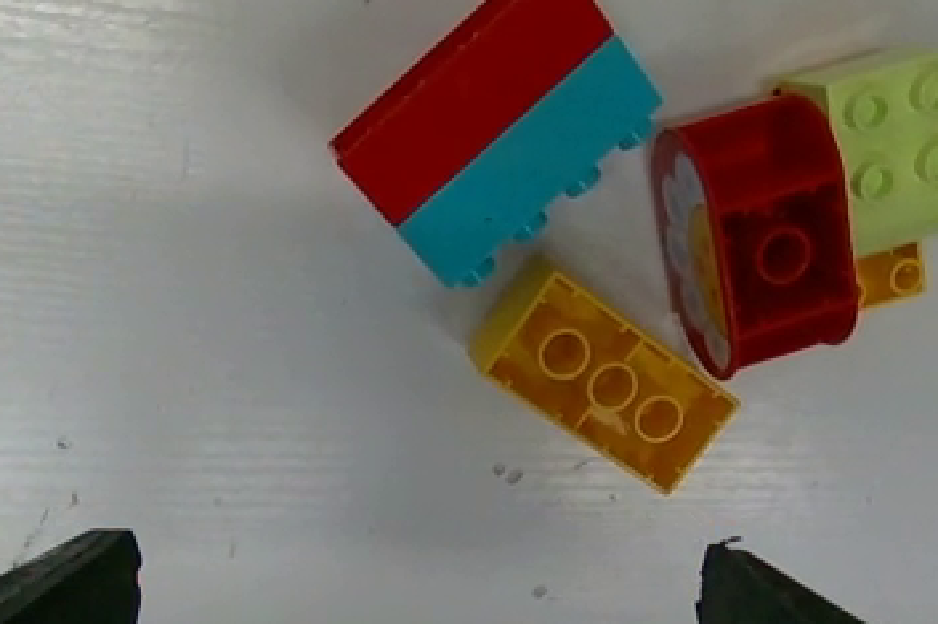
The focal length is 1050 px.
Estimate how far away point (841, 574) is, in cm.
32.6
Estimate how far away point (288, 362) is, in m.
0.270
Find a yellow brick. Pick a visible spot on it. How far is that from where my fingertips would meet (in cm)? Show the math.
Where the fingertips would meet: at (411, 561), depth ≈ 14.9 cm
Yellow brick: at (551, 343), depth ≈ 26.0 cm
Forward = object depth − fingertip depth = 26.0 − 14.9 = 11.1 cm
Right of the fingertips ≈ 3.0 cm
Down from the fingertips ≈ -4.2 cm
Distance = √(forward² + right² + down²) = √(11.1² + 3.0² + (-4.2)²) = 12.2 cm
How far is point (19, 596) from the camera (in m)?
0.115
